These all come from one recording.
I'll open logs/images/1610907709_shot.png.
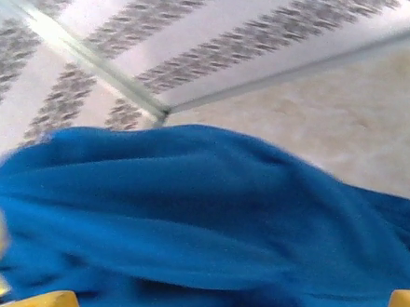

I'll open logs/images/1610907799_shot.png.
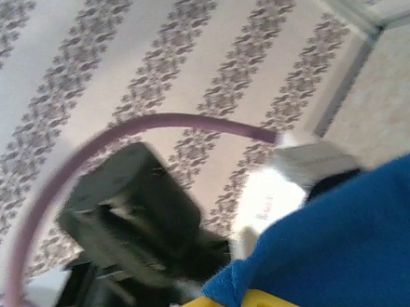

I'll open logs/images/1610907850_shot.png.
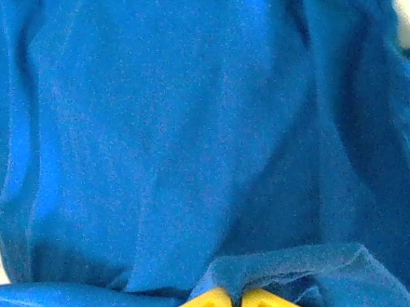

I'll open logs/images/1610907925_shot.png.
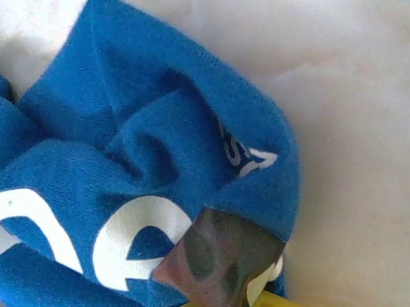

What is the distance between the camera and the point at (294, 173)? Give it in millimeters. Around 68 millimetres.
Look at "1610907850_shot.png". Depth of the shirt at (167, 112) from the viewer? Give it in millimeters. Around 245 millimetres.
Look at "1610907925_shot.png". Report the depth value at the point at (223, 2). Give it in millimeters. Around 75 millimetres.
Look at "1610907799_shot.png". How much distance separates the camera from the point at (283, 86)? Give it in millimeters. Around 770 millimetres.
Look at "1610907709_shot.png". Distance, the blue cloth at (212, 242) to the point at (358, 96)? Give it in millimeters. Around 429 millimetres.
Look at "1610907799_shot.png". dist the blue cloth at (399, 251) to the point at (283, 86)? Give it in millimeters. Around 686 millimetres.
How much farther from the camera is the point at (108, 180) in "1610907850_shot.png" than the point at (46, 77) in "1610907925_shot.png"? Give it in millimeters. 202 millimetres.
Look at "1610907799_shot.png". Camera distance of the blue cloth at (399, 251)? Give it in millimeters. Around 113 millimetres.
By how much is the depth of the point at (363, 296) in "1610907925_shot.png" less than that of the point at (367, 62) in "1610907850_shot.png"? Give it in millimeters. 83 millimetres.
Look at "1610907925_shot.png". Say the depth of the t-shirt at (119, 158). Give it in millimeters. Around 84 millimetres.
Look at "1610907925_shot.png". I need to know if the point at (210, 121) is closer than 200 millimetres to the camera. Yes.
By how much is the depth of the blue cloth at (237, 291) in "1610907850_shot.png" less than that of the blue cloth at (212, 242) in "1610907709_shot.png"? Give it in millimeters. 58 millimetres.
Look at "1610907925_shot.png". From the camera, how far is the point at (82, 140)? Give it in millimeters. Around 99 millimetres.
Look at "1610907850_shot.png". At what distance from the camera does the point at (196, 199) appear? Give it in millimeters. Around 236 millimetres.
